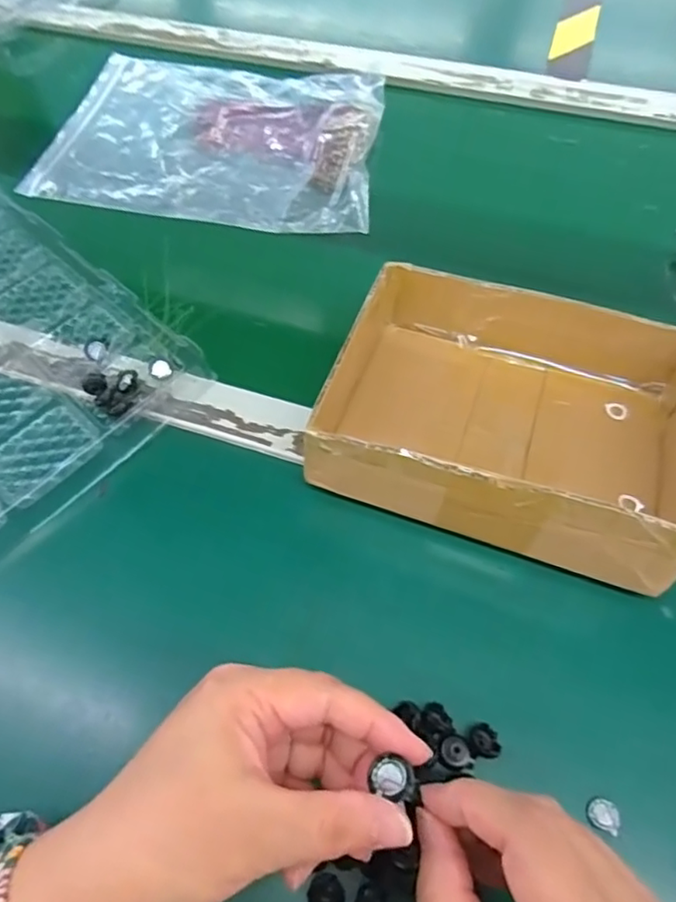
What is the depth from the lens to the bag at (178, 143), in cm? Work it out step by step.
Edges: (17, 184), (369, 212)
Real size parallel to the image plane ≈ 32.8 cm
Size in pixels = √((369 - 17)² + (212 - 184)²) = 353 px
Focal length ≈ 590 px
Distance from the camera = focal length · real size / size in pixels = 590 · 32.8 / 353 = 54.8 cm
